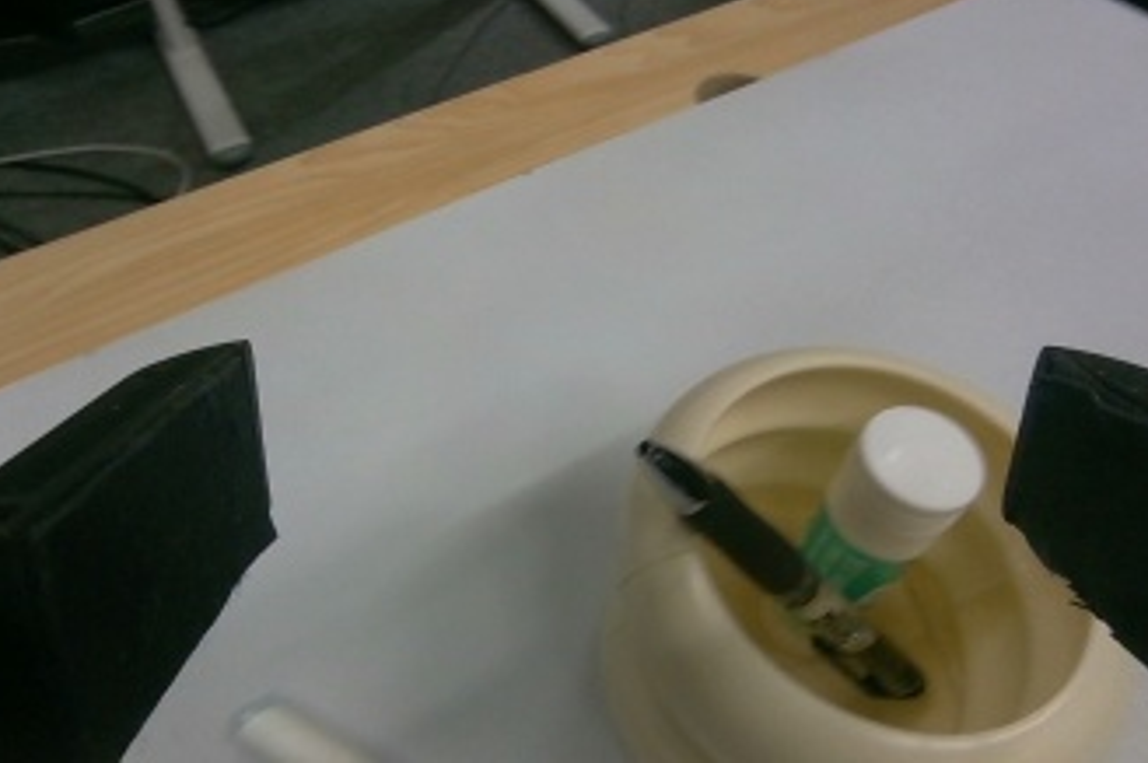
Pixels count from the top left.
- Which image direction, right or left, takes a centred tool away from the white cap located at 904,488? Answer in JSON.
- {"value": "left"}
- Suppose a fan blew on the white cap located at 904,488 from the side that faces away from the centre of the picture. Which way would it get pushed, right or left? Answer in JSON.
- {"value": "left"}
